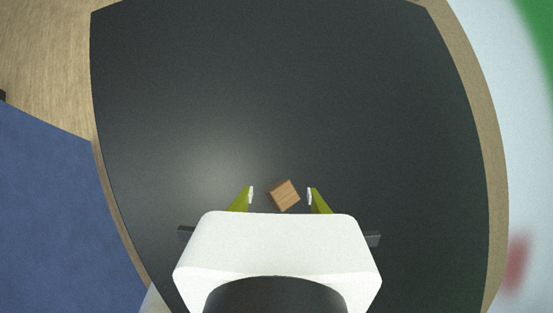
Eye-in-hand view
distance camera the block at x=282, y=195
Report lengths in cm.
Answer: 24.7 cm.
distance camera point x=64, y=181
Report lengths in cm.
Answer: 43.2 cm.
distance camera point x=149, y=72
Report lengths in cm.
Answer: 23.5 cm.
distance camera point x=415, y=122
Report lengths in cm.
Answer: 39.1 cm.
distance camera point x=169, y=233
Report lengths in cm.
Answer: 22.4 cm.
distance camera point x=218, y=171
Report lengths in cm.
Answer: 25.3 cm.
